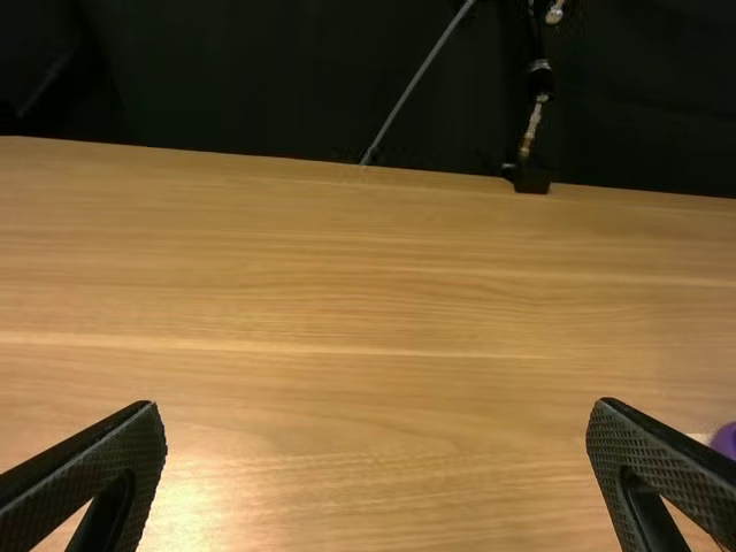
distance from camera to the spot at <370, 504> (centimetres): 22.8
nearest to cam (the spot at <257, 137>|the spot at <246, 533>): spot at <246, 533>
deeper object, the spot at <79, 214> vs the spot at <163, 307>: spot at <79, 214>
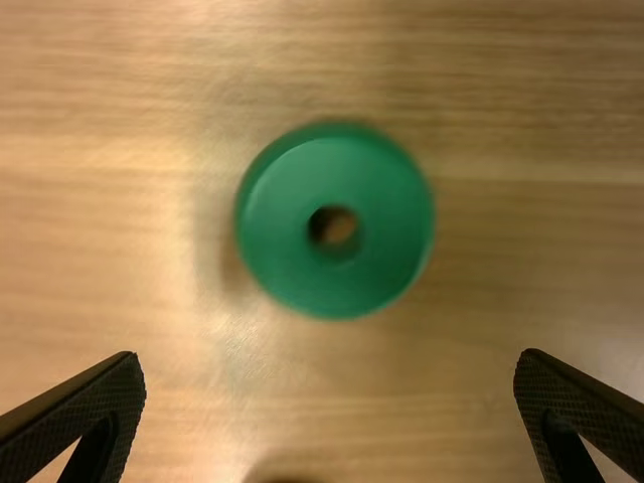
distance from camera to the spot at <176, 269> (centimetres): 12.8
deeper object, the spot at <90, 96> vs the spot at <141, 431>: spot at <141, 431>
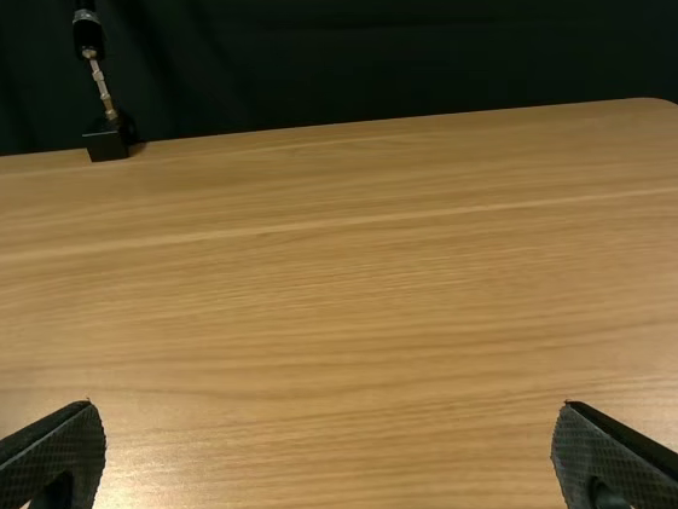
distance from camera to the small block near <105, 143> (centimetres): 54.6
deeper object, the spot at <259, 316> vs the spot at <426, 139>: spot at <426, 139>
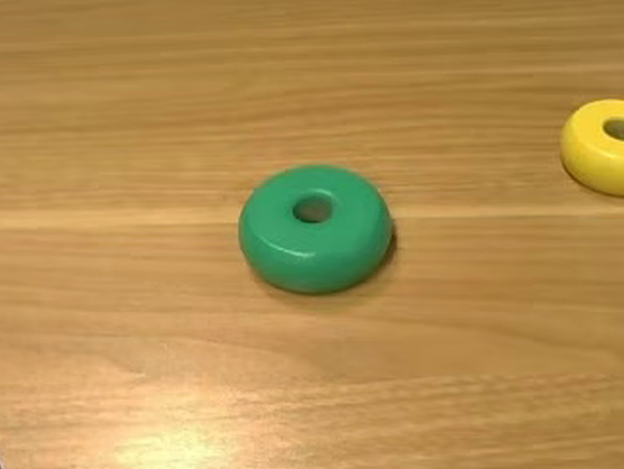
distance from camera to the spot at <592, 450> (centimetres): 22.9
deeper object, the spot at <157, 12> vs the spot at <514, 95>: spot at <157, 12>
